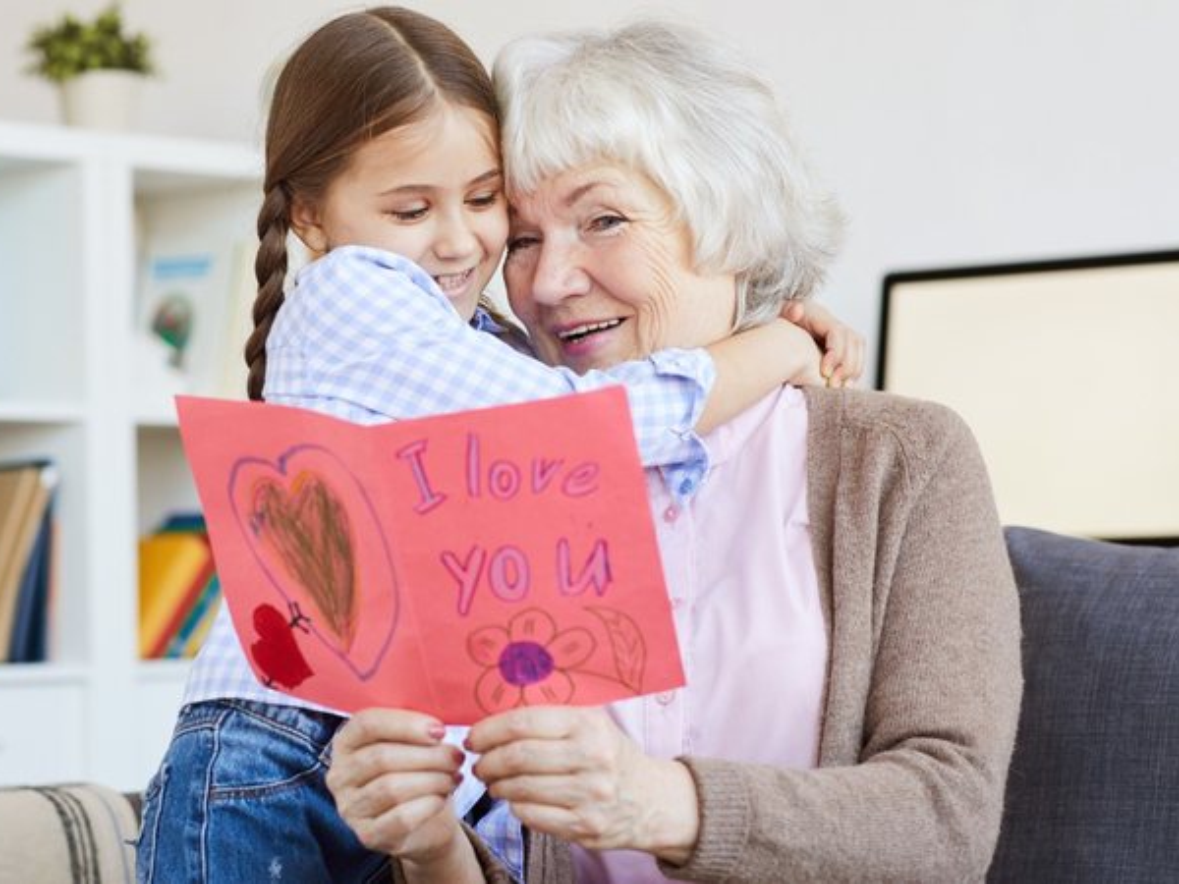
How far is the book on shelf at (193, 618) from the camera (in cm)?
399.2
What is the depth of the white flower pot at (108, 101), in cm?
397.3
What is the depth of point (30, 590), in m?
3.834
